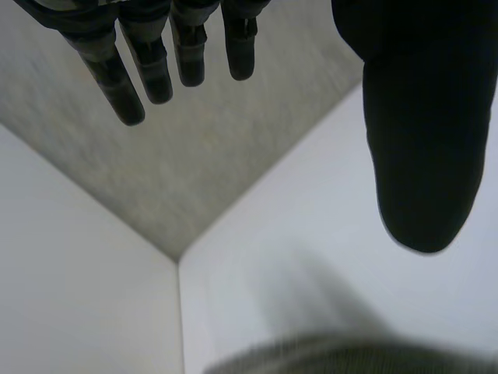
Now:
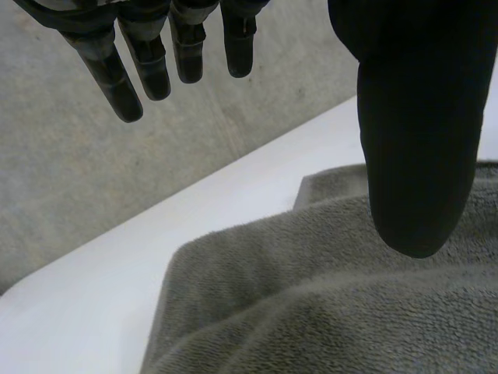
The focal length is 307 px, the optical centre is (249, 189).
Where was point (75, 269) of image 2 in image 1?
[234, 230]
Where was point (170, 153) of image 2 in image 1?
[282, 109]
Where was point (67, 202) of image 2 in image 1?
[206, 176]
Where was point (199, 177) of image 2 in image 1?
[312, 125]
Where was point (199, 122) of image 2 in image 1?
[302, 71]
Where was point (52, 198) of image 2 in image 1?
[194, 175]
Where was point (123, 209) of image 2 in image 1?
[252, 172]
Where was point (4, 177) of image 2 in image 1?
[155, 166]
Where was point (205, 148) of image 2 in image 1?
[312, 96]
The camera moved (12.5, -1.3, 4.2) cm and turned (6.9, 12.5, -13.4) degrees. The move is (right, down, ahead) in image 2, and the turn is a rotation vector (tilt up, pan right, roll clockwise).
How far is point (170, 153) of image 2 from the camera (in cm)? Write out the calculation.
Same point in image 1: (282, 109)
Lens distortion: small
Without the rotation = (282, 109) rotated by (-6.9, -12.5, 13.4) degrees = (228, 149)
Disparity in x = 228 - 170 = 58 px
Pixels from centre = 228 - 249 = -21 px
Depth = (focal length * move right - pixels from centre * move ahead) / disparity = (307 * 12.5 - (-21) * 4.2) / 58 = (3837.5 - (-88.2)) / 58 = 3925.7 / 58 = 67.7 cm
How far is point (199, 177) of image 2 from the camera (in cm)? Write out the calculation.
Same point in image 1: (312, 125)
Lens distortion: small
Without the rotation = (312, 125) rotated by (-6.9, -12.5, 13.4) degrees = (253, 172)
Disparity in x = 253 - 199 = 54 px
Pixels from centre = 253 - 249 = 4 px
Depth = (focal length * move right - pixels from centre * move ahead) / disparity = (307 * 12.5 - 4 * 4.2) / 54 = (3837.5 - 16.8) / 54 = 3820.7 / 54 = 70.8 cm
